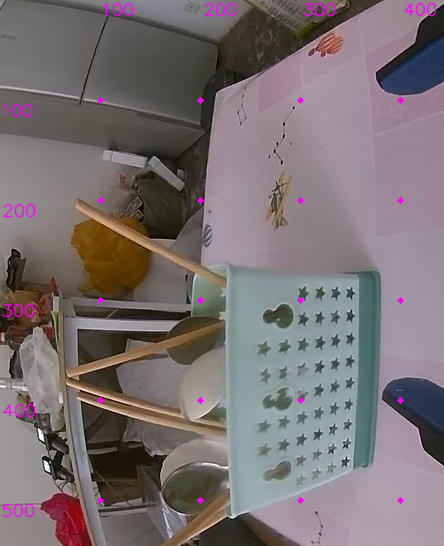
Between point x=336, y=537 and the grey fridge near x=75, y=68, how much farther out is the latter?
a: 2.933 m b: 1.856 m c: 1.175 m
c
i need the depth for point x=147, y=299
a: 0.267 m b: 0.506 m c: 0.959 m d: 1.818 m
d
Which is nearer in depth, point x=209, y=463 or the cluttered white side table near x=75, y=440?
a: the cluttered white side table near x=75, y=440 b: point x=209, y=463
b
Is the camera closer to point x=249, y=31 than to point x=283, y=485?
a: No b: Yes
a
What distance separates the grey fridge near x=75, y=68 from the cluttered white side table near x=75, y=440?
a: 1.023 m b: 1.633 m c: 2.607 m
b
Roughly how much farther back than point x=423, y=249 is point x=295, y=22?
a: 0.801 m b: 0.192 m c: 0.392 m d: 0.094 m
a
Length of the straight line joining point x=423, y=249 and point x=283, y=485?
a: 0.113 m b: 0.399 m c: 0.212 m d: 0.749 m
c
